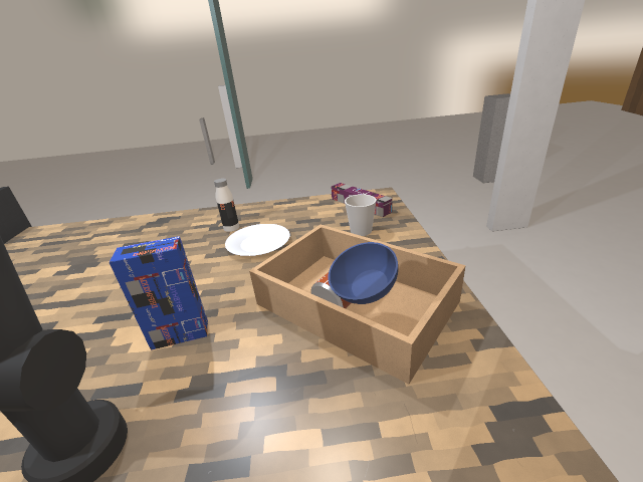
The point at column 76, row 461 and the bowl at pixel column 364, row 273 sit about 16.8 inches from each other.
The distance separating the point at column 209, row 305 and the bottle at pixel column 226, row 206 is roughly 12.2 inches.
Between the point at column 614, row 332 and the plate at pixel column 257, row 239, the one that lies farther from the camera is the point at column 614, row 332.
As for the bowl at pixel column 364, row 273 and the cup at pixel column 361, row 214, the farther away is the cup.
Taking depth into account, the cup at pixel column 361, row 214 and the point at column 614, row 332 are 47.0 inches apart.
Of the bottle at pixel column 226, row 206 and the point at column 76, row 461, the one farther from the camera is the bottle at pixel column 226, row 206.
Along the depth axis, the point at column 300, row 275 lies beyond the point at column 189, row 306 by 6.3 inches.
